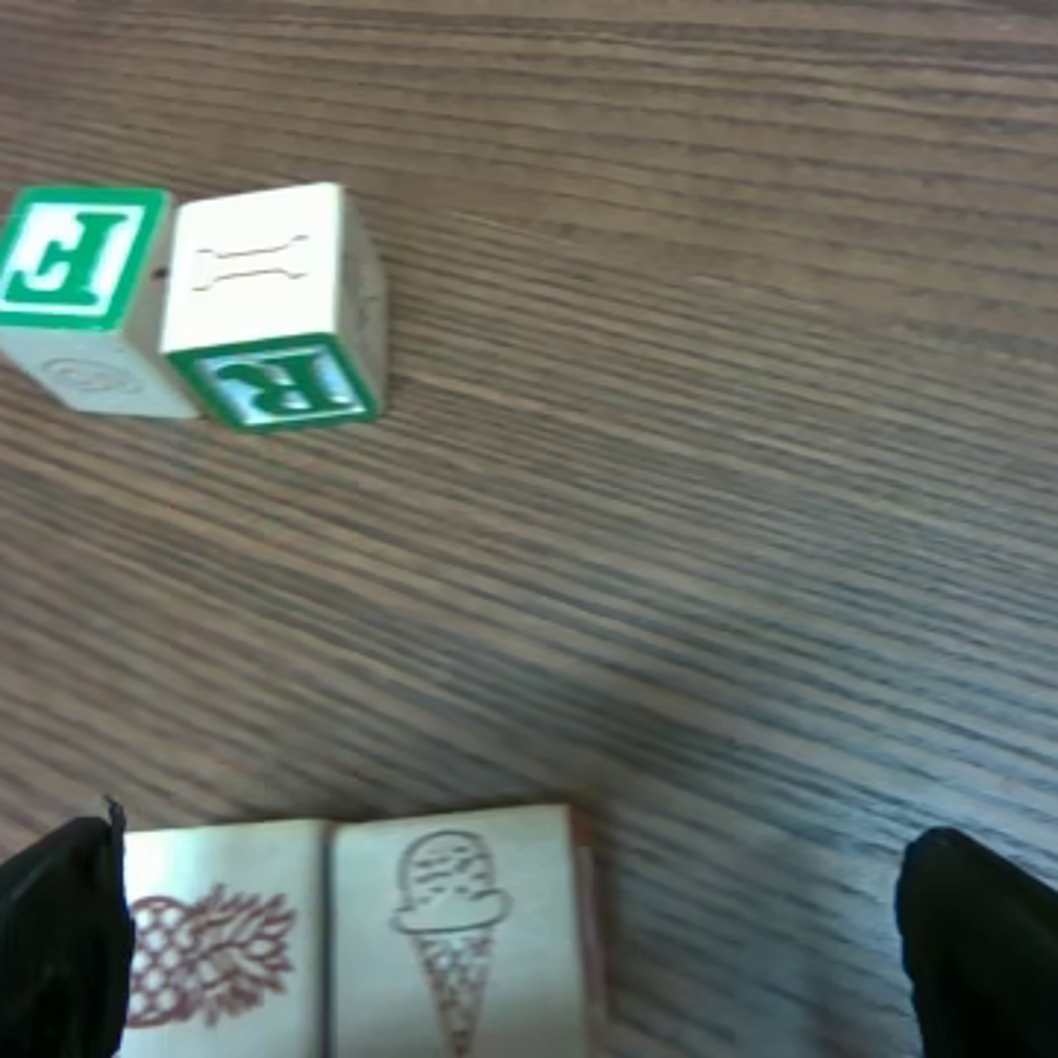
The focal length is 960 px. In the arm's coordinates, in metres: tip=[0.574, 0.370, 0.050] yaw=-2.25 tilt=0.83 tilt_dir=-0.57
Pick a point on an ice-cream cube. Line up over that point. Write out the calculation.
Ice-cream cube: at (462, 915)
Spot straight below the gripper: (557, 883)
Error right in the picture ≈ -0.012 m
Error up in the picture ≈ -0.004 m
Picture right, in the arm's axes = (cos(yaw), sin(yaw)) = (cos(-2.25), sin(-2.25)) = (-0.628, -0.778)
Picture up, in the arm's axes = (-sin(yaw), cos(yaw)) = (0.778, -0.628)
Move = error right × picture right + error up × picture up = -0.012 × (-0.628, -0.778) + (-0.004) × (0.778, -0.628) = (0.004, 0.012) m
New position = tip + move = (0.574, 0.370) + (0.004, 0.012) = (0.578, 0.382) m
Length of the move = √(0.004² + 0.012²) = 0.013 m
Lined up already (within 0.02 m)? 0.013 < 0.02, so yes
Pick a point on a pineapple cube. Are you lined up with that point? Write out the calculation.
Pineapple cube: at (221, 947)
Spot straight below the gripper: (557, 883)
Error right in the picture ≈ -0.042 m
Error up in the picture ≈ -0.008 m
Picture right, in the arm's axes = (cos(yaw), sin(yaw)) = (cos(-2.25), sin(-2.25)) = (-0.628, -0.778)
Picture up, in the arm's axes = (-sin(yaw), cos(yaw)) = (0.778, -0.628)
Move = error right × picture right + error up × picture up = -0.042 × (-0.628, -0.778) + (-0.008) × (0.778, -0.628) = (0.020, 0.038) m
New position = tip + move = (0.574, 0.370) + (0.020, 0.038) = (0.594, 0.408) m
Length of the move = √(0.020² + 0.038²) = 0.043 m
Lined up (within 0.02 m)? 0.043 ≥ 0.02, so no
